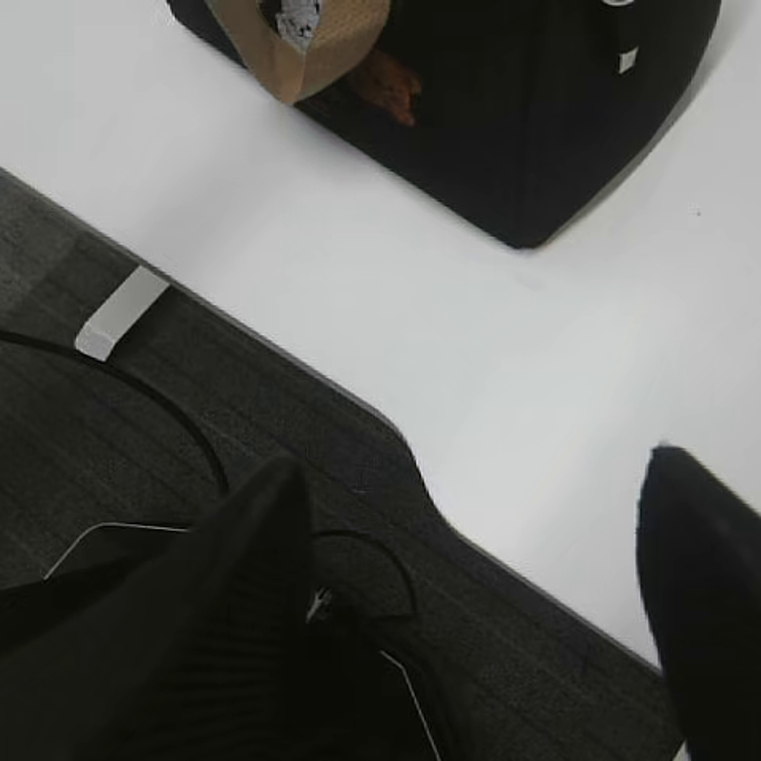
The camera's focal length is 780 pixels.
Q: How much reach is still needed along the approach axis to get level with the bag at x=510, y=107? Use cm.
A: The axial distance from the jaws to the bag at x=510, y=107 is 21.2 cm.
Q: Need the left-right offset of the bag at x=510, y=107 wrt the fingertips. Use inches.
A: The arm's lateral step to align the jaws with the bag at x=510, y=107 is 0.7 in right.
